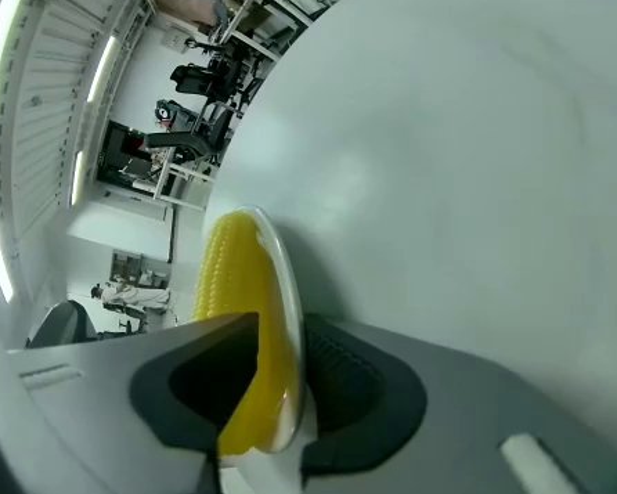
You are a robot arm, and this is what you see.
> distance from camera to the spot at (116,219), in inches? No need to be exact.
roughly 128 in
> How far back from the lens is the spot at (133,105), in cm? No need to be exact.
roughly 293 cm
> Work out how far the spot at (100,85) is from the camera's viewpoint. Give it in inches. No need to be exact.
roughly 79 in
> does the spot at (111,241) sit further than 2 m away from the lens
yes
